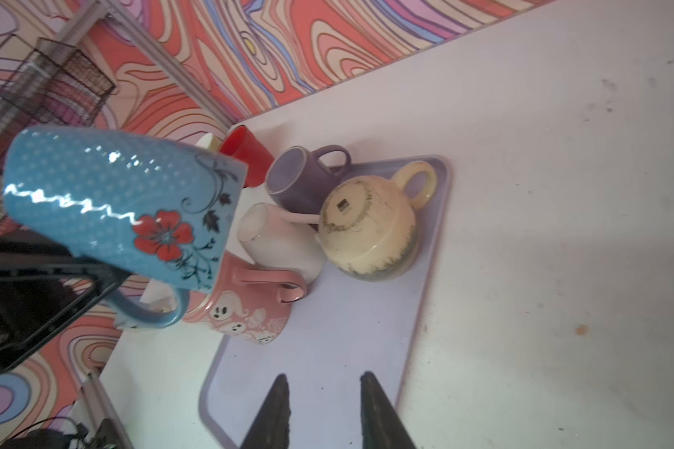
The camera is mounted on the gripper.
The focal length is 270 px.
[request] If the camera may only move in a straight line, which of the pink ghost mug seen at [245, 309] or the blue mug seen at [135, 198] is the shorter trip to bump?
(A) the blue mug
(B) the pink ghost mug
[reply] A
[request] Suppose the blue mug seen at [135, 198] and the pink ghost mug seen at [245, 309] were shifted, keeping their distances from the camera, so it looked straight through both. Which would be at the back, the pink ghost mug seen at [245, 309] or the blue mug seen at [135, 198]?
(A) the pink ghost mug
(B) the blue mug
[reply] A
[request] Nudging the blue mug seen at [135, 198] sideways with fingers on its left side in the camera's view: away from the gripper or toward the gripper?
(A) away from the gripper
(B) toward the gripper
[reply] B
